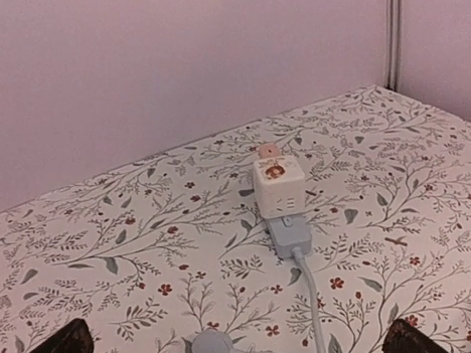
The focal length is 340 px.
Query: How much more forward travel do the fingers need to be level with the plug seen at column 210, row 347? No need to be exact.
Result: 5 in
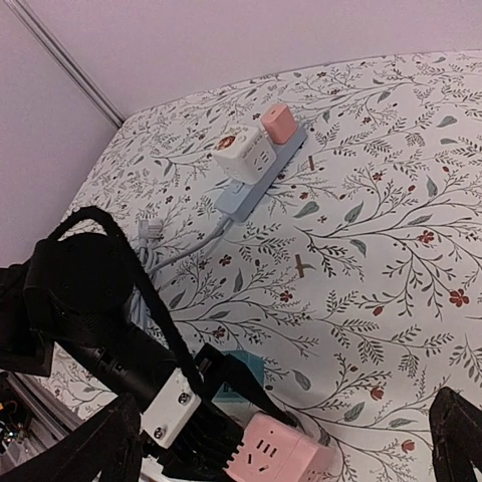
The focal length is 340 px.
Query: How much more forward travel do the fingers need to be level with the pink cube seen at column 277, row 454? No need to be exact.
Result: 3 in
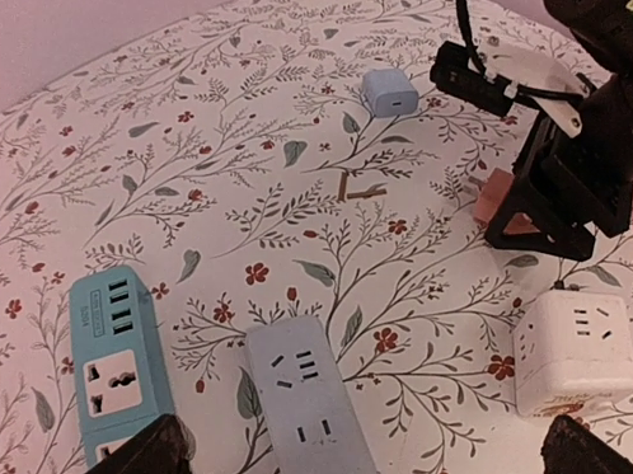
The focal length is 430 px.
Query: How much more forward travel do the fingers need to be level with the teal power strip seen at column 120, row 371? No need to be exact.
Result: 3 in
